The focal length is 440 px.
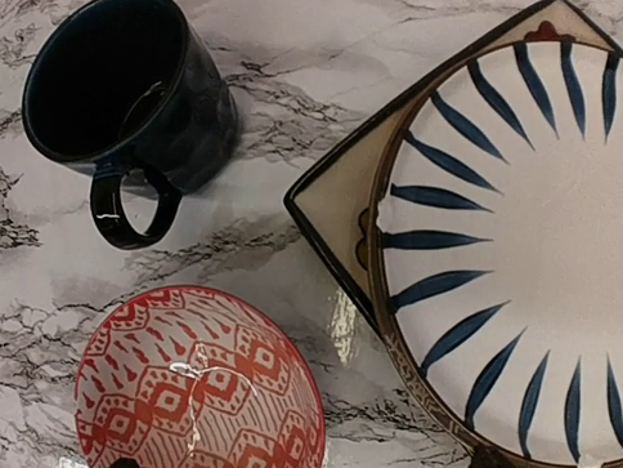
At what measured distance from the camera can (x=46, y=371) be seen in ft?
0.784

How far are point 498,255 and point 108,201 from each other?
16.7 centimetres

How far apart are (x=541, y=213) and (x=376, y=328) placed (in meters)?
0.093

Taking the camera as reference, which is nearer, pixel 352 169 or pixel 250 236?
pixel 352 169

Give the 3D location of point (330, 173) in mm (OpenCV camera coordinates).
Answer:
(9, -29, 213)

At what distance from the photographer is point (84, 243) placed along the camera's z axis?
0.250 meters

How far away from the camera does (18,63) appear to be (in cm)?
29.3

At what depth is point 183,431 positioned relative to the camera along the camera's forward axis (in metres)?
0.208

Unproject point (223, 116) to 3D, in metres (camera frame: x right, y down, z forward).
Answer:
(-0.044, -0.059, 0.215)

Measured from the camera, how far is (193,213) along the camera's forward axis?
0.242 metres

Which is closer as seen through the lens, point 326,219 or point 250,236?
point 326,219

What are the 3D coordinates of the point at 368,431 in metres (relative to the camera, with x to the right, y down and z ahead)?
(0.029, 0.099, 0.207)

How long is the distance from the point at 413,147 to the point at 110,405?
189mm

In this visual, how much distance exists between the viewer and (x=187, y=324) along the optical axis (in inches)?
8.09

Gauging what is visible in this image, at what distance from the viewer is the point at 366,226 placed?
21.1cm

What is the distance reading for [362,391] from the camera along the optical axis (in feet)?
0.693

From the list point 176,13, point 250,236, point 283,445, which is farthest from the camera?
point 250,236

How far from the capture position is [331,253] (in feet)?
0.671

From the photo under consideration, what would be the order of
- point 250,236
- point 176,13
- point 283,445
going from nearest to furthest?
point 176,13
point 283,445
point 250,236

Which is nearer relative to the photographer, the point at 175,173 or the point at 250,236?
the point at 175,173

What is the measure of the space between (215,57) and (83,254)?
5.81 inches

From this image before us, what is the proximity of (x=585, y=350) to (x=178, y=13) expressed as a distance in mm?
231

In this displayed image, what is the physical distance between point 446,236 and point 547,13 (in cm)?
15.5
